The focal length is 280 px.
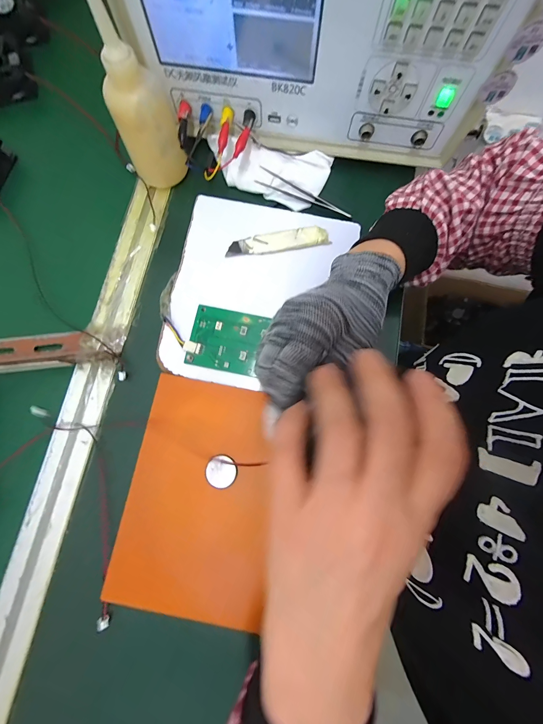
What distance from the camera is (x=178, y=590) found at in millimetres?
241

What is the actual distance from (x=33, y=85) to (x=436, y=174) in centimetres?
52.5

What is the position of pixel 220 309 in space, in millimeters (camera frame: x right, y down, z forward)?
(-54, -56, 299)

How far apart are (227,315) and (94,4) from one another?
0.839 feet

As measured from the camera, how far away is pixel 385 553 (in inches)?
4.71

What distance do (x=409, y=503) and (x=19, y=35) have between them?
0.692 metres

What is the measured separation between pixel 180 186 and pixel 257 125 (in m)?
0.116

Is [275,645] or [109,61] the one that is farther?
[109,61]

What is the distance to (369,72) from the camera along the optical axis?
0.266 m

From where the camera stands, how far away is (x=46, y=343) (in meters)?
0.307

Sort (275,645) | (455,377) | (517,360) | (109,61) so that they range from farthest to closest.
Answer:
(109,61) → (455,377) → (517,360) → (275,645)

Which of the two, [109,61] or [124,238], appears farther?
[124,238]

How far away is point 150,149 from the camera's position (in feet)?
1.012

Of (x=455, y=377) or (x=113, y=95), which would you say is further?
(x=113, y=95)

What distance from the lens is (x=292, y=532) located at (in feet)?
0.417

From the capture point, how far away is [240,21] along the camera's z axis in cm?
24.9

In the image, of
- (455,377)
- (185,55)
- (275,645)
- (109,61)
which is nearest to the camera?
(275,645)

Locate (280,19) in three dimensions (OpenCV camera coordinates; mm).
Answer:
(8, -295, 242)

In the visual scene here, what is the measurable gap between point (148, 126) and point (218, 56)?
95mm

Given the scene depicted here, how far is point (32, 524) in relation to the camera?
0.890 ft

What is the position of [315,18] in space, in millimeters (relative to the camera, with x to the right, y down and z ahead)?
(37, -291, 237)

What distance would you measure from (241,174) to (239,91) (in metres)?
0.074

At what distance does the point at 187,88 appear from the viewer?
0.305 meters
